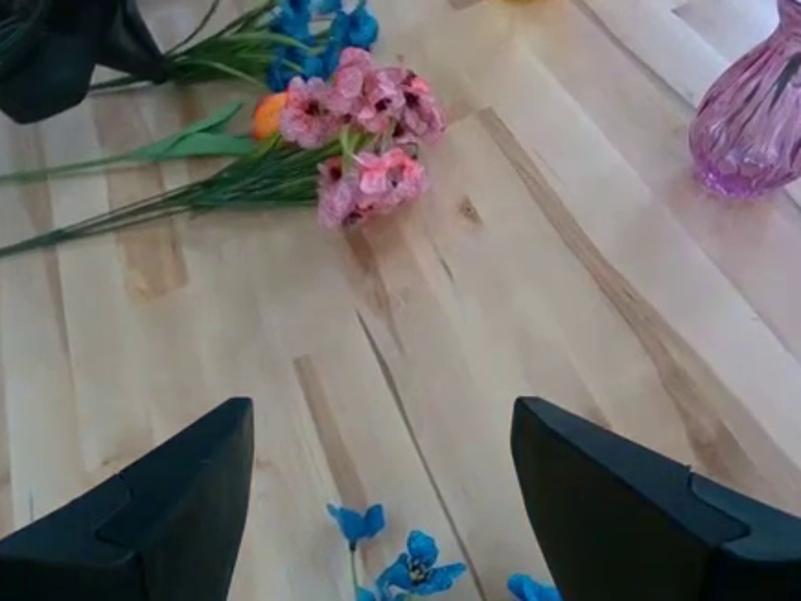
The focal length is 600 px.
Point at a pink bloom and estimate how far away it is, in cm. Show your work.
Location: (310, 122)
Edges: (310, 80), (310, 148)
Size in pixels = 148 − 80 = 68 px
Real size ≈ 3.5 cm
Depth = focal length × real size / size in pixels = 600 × 3.5 / 68 = 30.9 cm
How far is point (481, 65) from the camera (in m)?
0.40
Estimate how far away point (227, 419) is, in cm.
9.5
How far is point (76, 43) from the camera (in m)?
0.36
